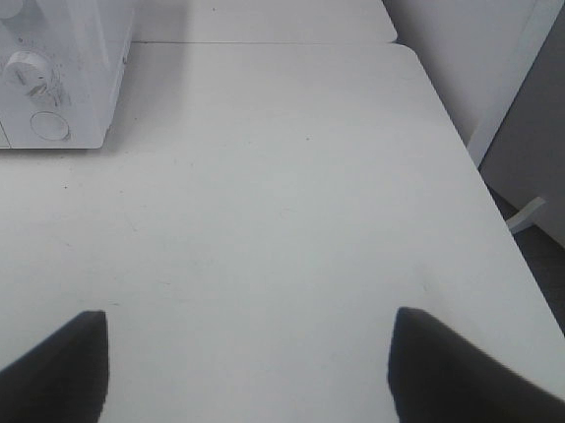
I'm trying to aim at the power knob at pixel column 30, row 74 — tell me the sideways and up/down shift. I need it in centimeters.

left: 18.3 cm, then up: 3.5 cm

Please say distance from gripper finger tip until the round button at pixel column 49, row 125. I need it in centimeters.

43.6 cm

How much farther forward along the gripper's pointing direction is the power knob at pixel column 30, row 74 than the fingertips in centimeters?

34.7 cm

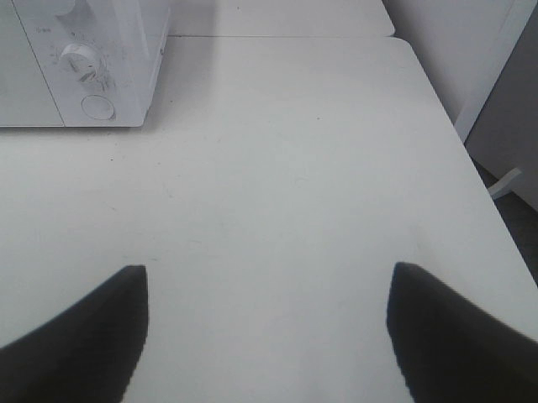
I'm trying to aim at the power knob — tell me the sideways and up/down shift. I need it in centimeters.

left: 18.1 cm, then up: 3.9 cm

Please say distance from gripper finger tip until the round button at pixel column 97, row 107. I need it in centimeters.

43.6 cm

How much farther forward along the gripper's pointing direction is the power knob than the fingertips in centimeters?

34.5 cm

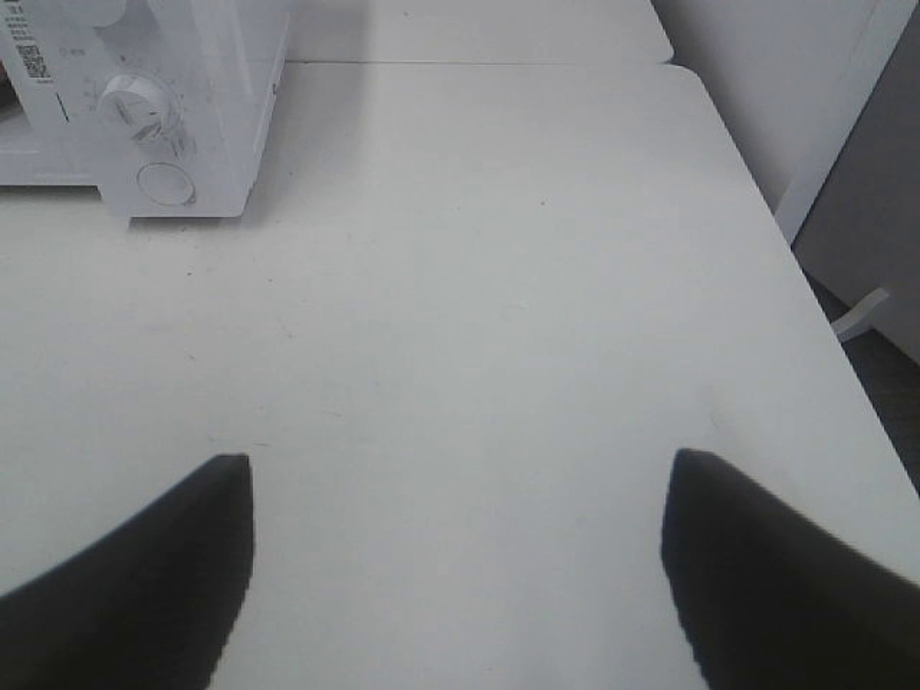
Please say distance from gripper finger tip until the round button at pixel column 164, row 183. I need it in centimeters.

43.7 cm

